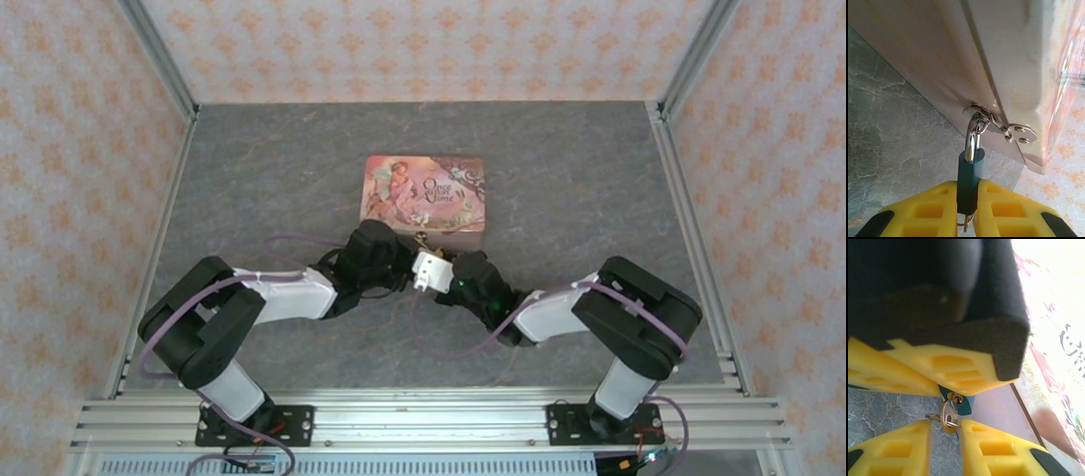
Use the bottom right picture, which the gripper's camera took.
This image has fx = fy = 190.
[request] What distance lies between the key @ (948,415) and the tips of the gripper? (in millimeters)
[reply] 11
